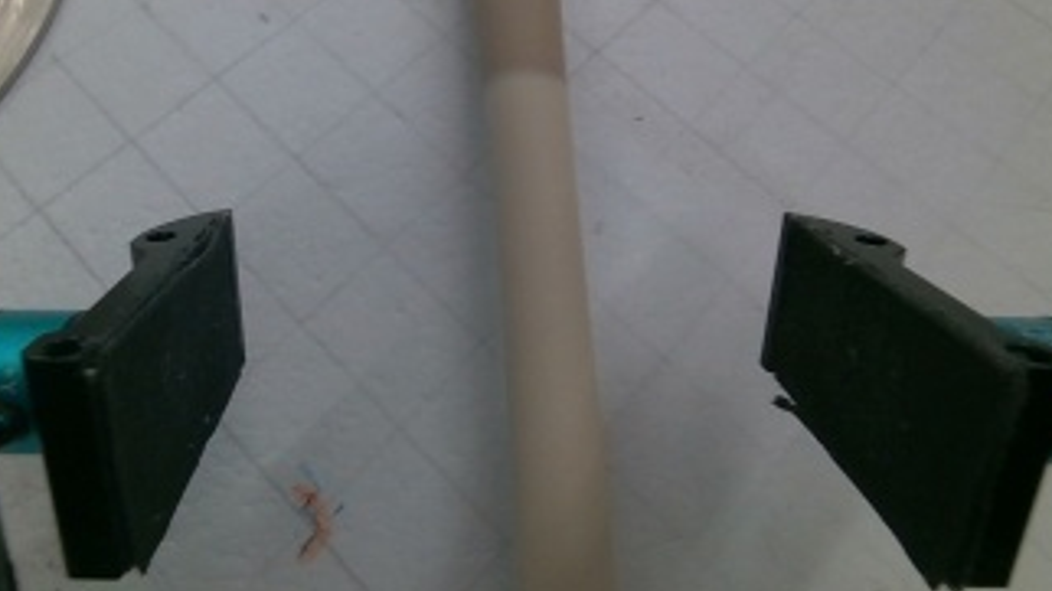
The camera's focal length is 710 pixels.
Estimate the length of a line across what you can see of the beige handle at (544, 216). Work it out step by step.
Physical size ~ 1.4 cm
Edges: (501, 221), (575, 214)
Size in the image = sqrt((575 - 501)**2 + (221 - 214)**2) = 74 px
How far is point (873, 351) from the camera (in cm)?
7.5
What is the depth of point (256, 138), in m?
0.131
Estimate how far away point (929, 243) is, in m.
0.130
